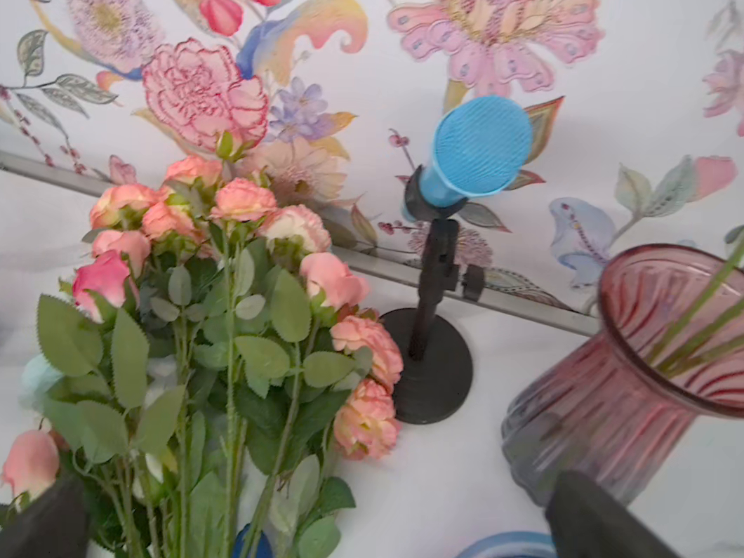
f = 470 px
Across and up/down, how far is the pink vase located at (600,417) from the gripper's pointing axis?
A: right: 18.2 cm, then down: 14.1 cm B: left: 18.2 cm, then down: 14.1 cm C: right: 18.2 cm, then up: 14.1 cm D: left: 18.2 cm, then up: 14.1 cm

A

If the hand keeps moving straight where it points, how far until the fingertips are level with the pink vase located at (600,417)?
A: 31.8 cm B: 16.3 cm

B

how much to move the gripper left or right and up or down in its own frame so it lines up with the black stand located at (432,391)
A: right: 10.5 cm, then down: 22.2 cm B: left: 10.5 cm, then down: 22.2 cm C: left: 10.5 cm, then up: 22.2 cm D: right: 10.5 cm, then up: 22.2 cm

A

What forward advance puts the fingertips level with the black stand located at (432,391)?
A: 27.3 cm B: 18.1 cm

A

